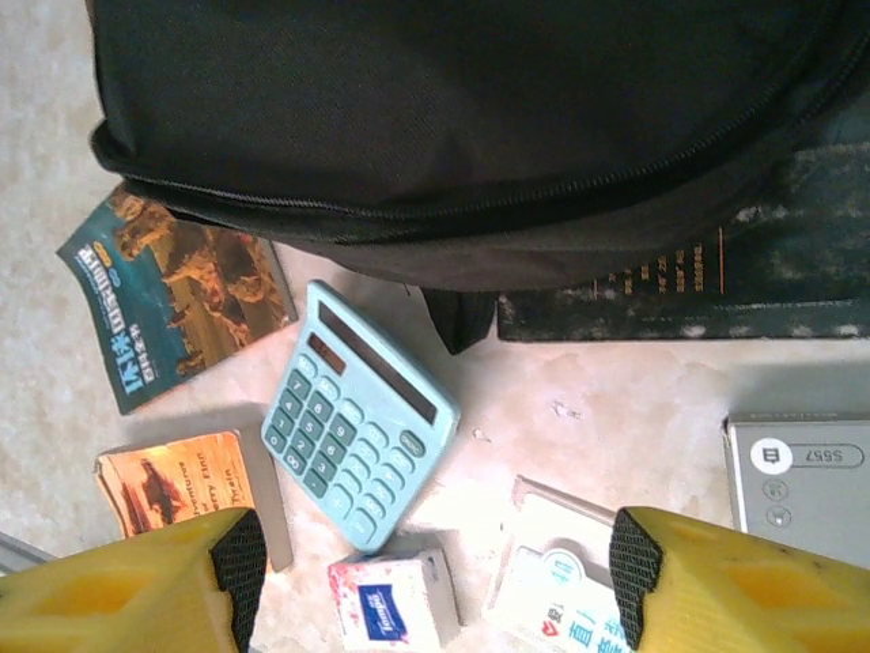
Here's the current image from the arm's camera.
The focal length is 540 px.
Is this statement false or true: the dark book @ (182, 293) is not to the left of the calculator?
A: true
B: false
B
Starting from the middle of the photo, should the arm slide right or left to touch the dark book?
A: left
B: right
A
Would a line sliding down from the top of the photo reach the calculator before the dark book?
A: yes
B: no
B
